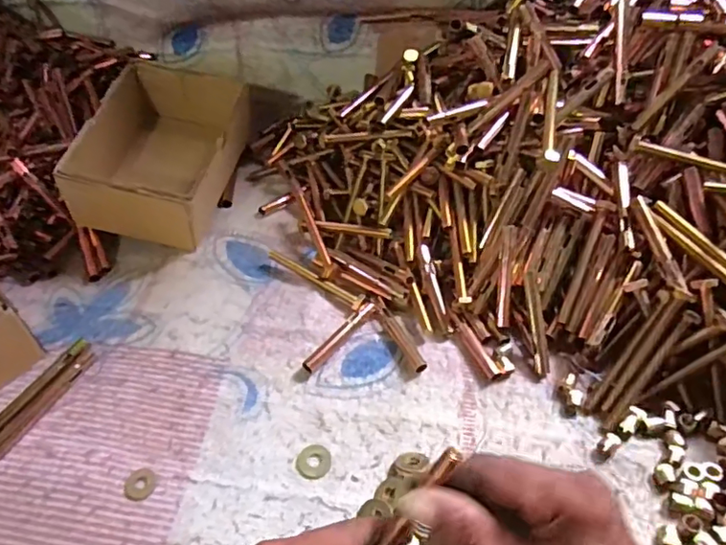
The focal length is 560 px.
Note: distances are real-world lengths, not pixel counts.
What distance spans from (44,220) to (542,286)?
496mm

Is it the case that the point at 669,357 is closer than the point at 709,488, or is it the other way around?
the point at 709,488

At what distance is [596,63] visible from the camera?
20.04 inches

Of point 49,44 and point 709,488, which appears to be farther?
point 49,44

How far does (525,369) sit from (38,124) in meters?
0.566

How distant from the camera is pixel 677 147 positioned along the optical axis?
485 mm

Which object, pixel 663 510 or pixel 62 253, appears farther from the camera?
pixel 62 253

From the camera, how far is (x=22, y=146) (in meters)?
0.568

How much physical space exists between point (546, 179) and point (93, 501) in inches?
16.99

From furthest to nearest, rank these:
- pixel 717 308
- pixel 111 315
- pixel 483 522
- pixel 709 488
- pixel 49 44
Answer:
pixel 49 44
pixel 111 315
pixel 717 308
pixel 709 488
pixel 483 522

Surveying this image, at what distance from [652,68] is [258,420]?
1.487 ft

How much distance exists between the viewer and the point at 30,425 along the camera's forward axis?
1.376 feet

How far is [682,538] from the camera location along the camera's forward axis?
1.194 ft

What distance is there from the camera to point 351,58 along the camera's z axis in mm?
724

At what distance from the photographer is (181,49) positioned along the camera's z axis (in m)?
0.749

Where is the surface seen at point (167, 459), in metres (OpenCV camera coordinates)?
(-0.148, 0.141, 0.407)

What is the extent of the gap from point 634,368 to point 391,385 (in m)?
0.184

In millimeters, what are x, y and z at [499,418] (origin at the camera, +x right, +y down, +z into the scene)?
(105, 113, 434)

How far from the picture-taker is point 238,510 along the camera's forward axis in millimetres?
381

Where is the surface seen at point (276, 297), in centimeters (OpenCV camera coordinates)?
(-8.2, 2.4, 51.4)

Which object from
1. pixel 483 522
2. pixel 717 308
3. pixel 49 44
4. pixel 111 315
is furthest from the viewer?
pixel 49 44

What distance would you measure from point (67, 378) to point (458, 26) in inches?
18.88

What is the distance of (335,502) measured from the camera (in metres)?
0.387
